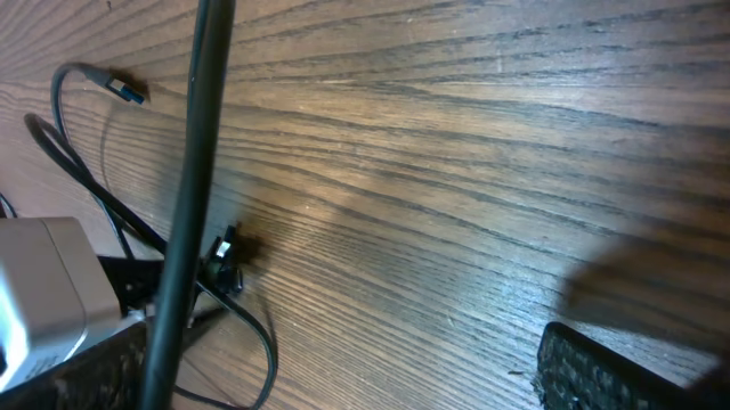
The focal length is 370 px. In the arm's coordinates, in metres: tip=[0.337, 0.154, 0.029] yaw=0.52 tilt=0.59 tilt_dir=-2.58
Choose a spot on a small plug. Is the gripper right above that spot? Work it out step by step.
Small plug: at (222, 253)
Spot straight below the gripper: (425, 266)
Gap right in the picture ≈ -0.101 m
Gap up in the picture ≈ -0.028 m, ignoring height (the point only appears above the landing spot because of the viewpoint)
Picture right, in the arm's axes = (cos(yaw), sin(yaw)) = (cos(0.52), sin(0.52)) = (0.868, 0.497)
Picture up, in the arm's axes = (-sin(yaw), cos(yaw)) = (-0.497, 0.868)
Move = gap right × picture right + gap up × picture up = -0.101 × (0.868, 0.497) + (-0.028) × (-0.497, 0.868) = (-0.074, -0.075) m
Goal = tip + move = (0.337, 0.154) + (-0.074, -0.075) = (0.263, 0.079) m
Distance to move = √((-0.074)² + (-0.075)²) = 0.105 m
Lined up (within 0.02 m)? 0.105 ≥ 0.02, so no
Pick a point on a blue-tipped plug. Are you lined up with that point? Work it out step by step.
Blue-tipped plug: at (120, 88)
Spot straight below the gripper: (425, 266)
Gap right in the picture ≈ -0.161 m
Gap up in the picture ≈ 0.044 m
Picture right, in the arm's axes = (cos(yaw), sin(yaw)) = (cos(0.52), sin(0.52)) = (0.868, 0.497)
Picture up, in the arm's axes = (-sin(yaw), cos(yaw)) = (-0.497, 0.868)
Move = gap right × picture right + gap up × picture up = -0.161 × (0.868, 0.497) + 0.044 × (-0.497, 0.868) = (-0.162, -0.042) m
Goal = tip + move = (0.337, 0.154) + (-0.162, -0.042) = (0.175, 0.112) m
Distance to move = √((-0.162)² + (-0.042)²) = 0.167 m
Lined up (within 0.02 m)? 0.167 ≥ 0.02, so no
